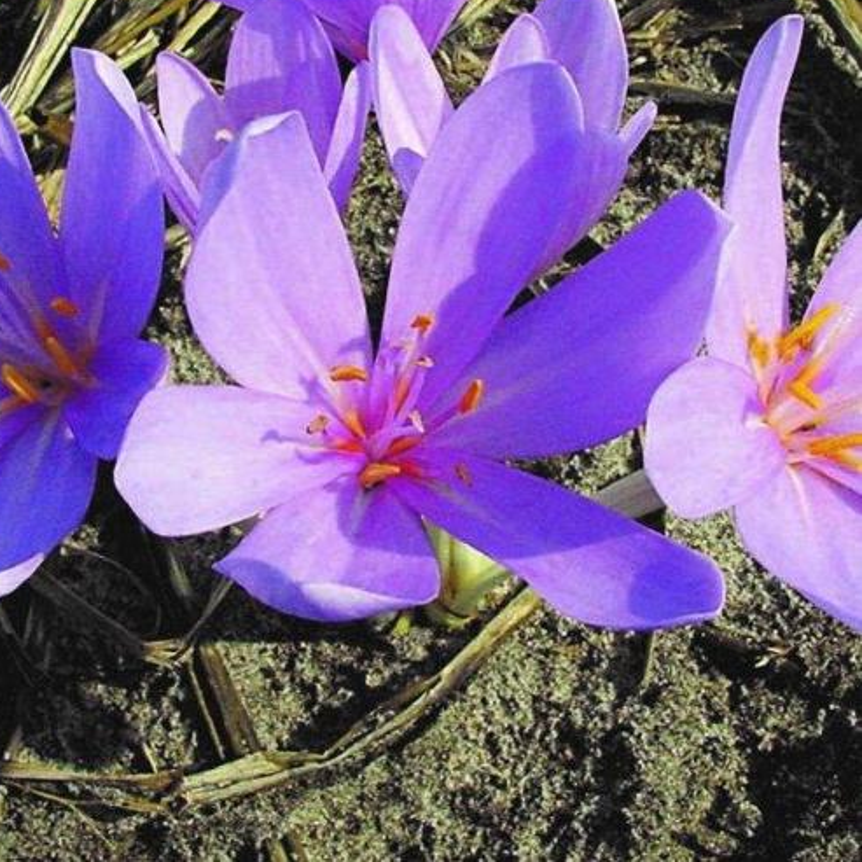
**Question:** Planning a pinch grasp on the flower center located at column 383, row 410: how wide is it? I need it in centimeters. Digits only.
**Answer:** 2.1

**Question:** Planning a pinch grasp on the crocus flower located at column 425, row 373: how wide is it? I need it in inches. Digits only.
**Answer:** 3.0

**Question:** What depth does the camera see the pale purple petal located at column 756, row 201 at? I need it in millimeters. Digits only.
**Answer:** 318

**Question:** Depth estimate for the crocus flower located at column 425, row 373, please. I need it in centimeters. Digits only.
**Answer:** 32.5

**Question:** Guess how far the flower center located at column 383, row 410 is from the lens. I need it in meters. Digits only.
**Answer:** 0.326

